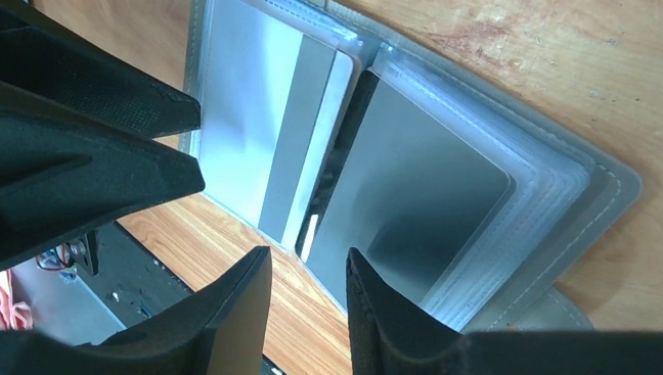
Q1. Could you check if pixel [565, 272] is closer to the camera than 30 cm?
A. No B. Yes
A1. B

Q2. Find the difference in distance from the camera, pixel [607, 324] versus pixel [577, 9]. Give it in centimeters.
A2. 2.1 cm

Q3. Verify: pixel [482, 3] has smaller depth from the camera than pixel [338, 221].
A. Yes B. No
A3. A

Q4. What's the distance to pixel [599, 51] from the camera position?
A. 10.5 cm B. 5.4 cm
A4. A

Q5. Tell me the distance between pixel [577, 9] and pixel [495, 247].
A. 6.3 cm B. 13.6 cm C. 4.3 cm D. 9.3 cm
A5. A

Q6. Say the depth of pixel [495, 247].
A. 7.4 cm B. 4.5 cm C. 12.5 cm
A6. C

